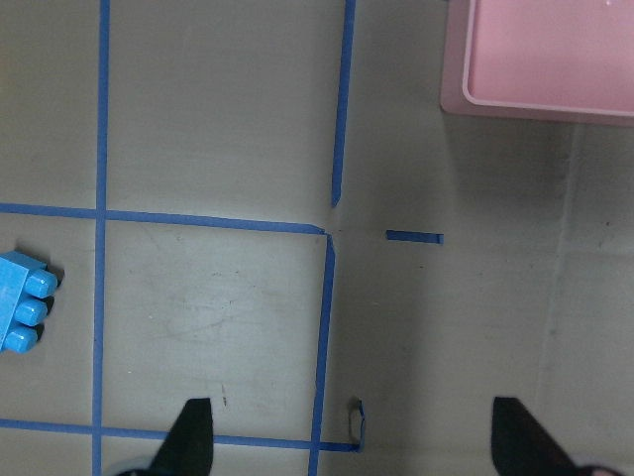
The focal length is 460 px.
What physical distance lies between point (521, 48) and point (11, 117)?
1.697ft

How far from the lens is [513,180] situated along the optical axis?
18.60 inches

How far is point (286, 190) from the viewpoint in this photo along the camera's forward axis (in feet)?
1.551

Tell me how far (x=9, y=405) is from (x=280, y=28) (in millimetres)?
496

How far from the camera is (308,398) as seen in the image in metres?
0.500

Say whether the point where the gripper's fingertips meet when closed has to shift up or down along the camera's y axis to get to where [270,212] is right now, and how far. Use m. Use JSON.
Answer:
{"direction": "up", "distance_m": 0.084}

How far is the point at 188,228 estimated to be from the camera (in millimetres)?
477

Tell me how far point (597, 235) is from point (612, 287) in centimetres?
5.9

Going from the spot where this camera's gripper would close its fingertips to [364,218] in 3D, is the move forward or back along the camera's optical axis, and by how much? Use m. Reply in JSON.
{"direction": "forward", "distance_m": 0.316}

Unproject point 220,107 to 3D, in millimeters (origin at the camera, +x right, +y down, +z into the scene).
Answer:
(-102, -131, 462)

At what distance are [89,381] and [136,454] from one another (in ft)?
0.319

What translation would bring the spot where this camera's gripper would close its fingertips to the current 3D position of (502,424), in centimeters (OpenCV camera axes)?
(4.2, -0.2, -2.3)

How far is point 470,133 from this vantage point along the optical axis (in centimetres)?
46.6

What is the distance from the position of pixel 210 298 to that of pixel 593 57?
46.2 centimetres

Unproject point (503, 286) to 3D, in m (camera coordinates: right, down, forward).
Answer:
(0.193, 0.052, 0.486)

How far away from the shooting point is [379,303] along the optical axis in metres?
0.488

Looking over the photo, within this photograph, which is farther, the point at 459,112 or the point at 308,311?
the point at 308,311

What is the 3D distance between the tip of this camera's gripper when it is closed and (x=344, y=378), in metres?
0.351

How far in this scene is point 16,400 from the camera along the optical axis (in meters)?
0.499

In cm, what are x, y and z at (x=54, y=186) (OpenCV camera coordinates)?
(-27.5, -5.2, 47.1)

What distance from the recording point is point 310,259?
482 mm

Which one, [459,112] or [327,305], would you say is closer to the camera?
[459,112]

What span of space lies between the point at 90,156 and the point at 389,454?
17.79 inches

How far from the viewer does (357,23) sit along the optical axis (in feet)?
1.484

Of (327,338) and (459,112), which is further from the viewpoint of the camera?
(327,338)
